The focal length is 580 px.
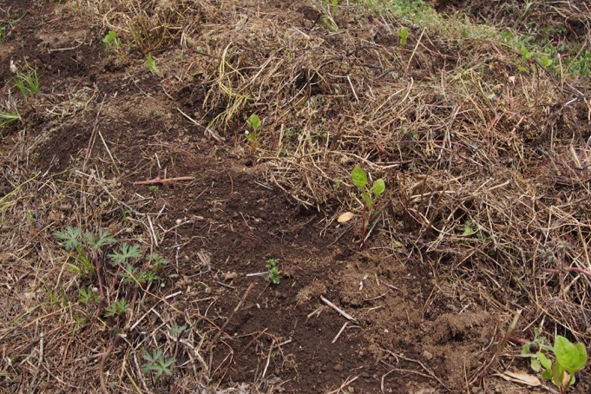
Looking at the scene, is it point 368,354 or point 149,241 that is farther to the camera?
point 149,241

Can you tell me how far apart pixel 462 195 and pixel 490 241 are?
23cm

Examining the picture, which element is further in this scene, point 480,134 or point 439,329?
point 480,134

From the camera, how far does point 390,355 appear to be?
1994 mm

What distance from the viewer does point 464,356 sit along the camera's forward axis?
197 cm

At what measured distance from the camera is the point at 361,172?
2.25 m

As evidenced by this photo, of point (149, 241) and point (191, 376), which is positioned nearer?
point (191, 376)

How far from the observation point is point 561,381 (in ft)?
5.69

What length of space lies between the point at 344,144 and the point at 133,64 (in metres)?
1.32

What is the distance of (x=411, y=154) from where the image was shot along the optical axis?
2568 mm

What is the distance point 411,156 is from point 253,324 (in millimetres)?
1035

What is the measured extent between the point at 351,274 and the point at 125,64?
1.81m

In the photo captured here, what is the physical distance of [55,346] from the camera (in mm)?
2232

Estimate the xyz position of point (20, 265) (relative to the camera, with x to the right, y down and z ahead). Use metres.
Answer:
(-1.14, 0.29, 2.52)

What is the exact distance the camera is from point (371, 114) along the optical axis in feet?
8.88

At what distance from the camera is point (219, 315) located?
6.94 feet

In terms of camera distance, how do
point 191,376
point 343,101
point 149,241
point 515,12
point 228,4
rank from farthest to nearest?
point 515,12 → point 228,4 → point 343,101 → point 149,241 → point 191,376

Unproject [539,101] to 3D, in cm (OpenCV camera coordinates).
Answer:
(115, -45, 267)

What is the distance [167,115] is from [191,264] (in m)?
0.92

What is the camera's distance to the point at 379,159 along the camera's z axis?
2.56 m

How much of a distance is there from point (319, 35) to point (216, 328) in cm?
182

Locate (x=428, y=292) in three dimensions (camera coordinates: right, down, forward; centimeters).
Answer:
(50, 36, 216)

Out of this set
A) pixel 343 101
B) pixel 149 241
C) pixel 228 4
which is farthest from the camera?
pixel 228 4
